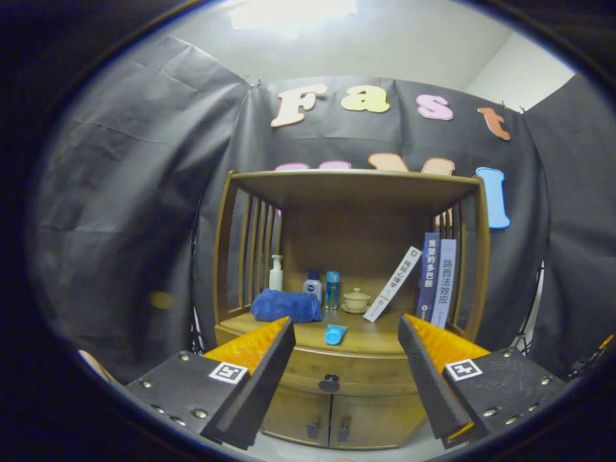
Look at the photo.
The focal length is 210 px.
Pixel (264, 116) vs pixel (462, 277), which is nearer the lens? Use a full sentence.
In this photo, of pixel (264, 116) and pixel (462, 277), the one closer to the camera is pixel (462, 277).
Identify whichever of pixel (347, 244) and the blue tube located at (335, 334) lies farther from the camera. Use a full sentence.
Of pixel (347, 244) and the blue tube located at (335, 334), the one with the larger depth is pixel (347, 244).
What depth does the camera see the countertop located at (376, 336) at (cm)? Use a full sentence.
Seen from the camera, the countertop located at (376, 336) lies at a depth of 38.3 centimeters.
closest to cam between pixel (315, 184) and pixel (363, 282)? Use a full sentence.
Weighing pixel (315, 184) against pixel (363, 282) for camera distance, the nearer is pixel (315, 184).
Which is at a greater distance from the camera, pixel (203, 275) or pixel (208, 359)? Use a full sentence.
Of pixel (203, 275) and pixel (208, 359), the one sitting further away is pixel (203, 275).
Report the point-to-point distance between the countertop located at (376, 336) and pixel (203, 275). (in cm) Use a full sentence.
The Euclidean distance from the countertop located at (376, 336) to pixel (203, 275) measures 67.4 centimeters.
